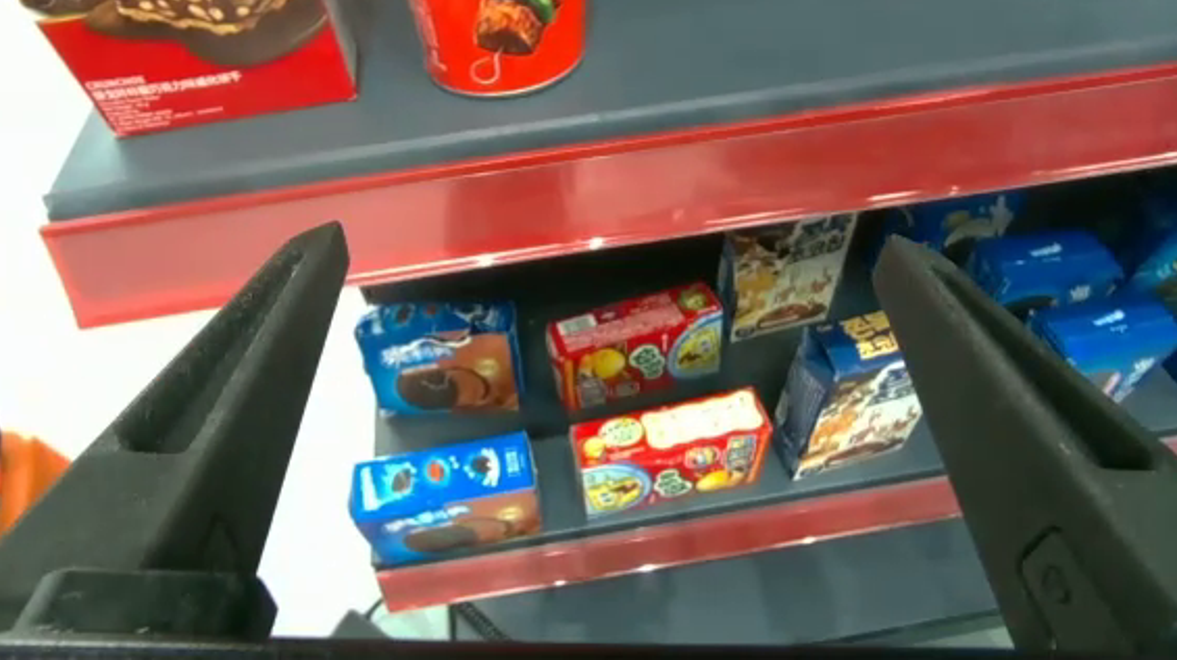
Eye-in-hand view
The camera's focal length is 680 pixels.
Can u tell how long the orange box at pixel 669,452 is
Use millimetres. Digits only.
151

